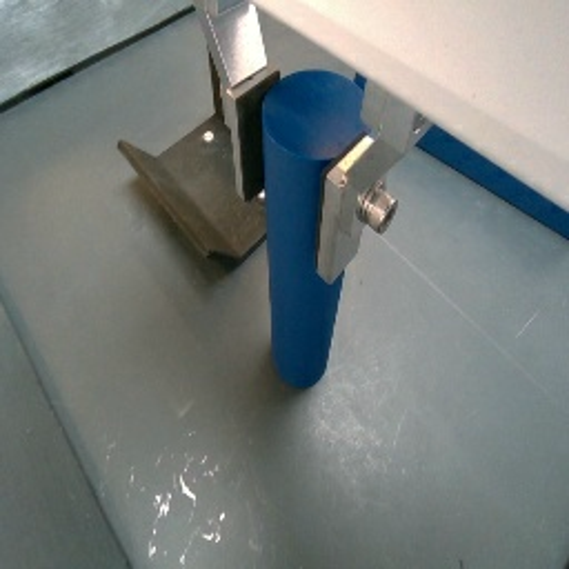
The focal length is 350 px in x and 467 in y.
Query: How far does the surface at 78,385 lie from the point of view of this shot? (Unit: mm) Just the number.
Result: 236
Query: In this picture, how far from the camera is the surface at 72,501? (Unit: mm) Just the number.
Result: 193
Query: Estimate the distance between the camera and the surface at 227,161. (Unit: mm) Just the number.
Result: 319
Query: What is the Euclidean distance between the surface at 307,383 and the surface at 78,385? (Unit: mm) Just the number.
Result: 157
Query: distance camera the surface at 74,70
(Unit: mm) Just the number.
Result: 382
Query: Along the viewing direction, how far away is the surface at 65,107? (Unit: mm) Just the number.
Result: 358
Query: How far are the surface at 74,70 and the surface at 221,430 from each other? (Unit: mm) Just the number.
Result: 351
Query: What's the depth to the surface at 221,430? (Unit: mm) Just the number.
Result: 226
